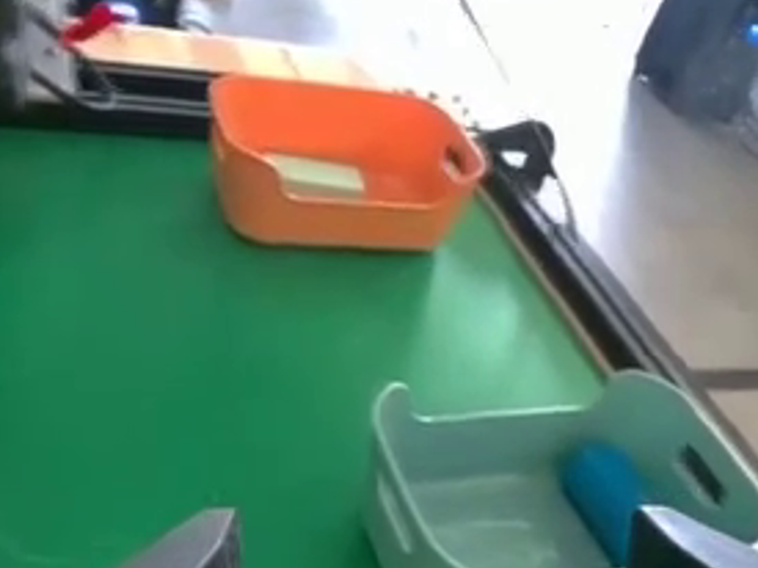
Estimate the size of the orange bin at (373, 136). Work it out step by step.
Physical span ≈ 15.9 cm
Opposite edges: (215, 157), (482, 171)
Span in pixels = sqrt((482 - 215)^2 + (171 - 157)^2) = 267 px
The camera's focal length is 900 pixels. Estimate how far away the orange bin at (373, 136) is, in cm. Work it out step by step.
Distance from the camera = focal length * physical span / span in pixels = 900 * 15.9 / 267 = 53.6 cm
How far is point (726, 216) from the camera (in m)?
2.760
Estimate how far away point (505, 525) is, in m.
0.390
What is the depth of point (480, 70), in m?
3.157
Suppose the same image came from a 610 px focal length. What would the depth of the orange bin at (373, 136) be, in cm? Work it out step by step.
Distance from the camera = focal length * physical span / span in pixels = 610 * 15.9 / 267 = 36.3 cm
